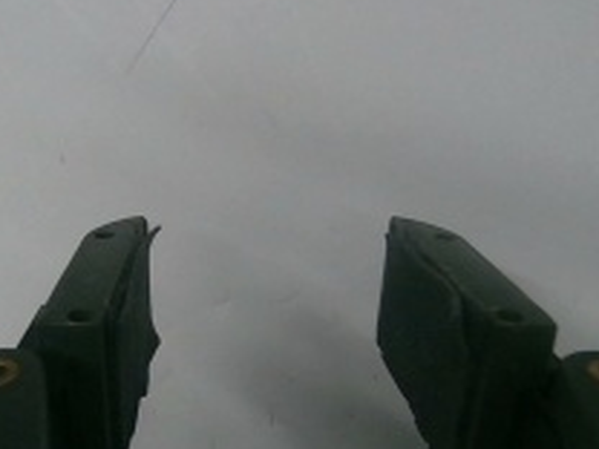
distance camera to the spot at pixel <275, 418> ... 4.7 in
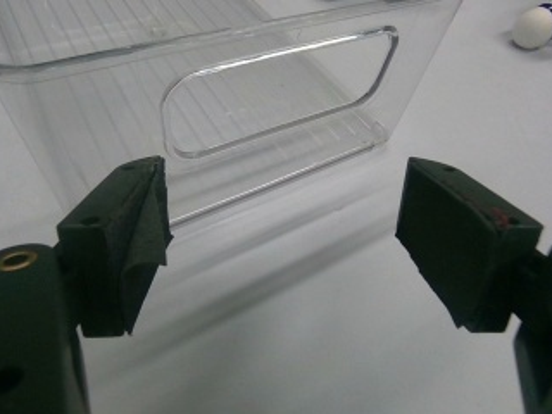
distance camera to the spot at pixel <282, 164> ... 7.0 in
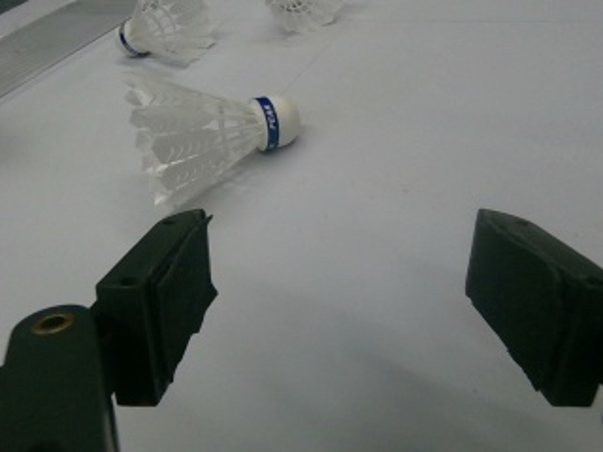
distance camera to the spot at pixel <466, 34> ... 10.3 in
